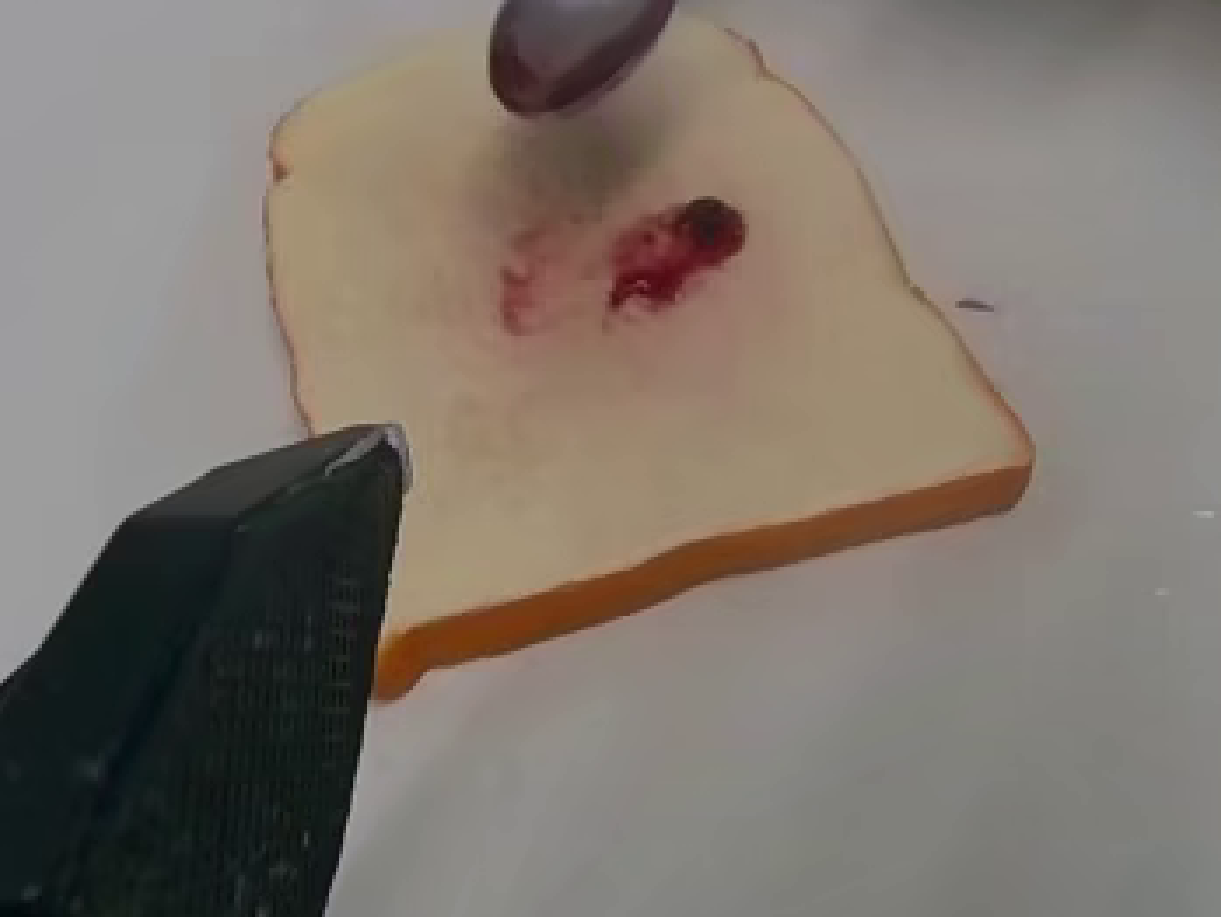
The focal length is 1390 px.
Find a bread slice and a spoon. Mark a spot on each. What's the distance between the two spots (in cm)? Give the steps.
Bread slice: at (701, 393), depth ≈ 24.4 cm
Spoon: at (596, 15), depth ≈ 26.1 cm
Difference across the image ≈ 7.4 cm
Depth difference = 26.1 − 24.4 = 1.7 cm
Total distance = √(difference across the image² + depth difference²) = √(7.4² + 1.7²) = 7.6 cm
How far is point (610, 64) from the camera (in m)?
0.267
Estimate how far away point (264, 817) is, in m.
0.073
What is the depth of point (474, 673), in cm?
21.4
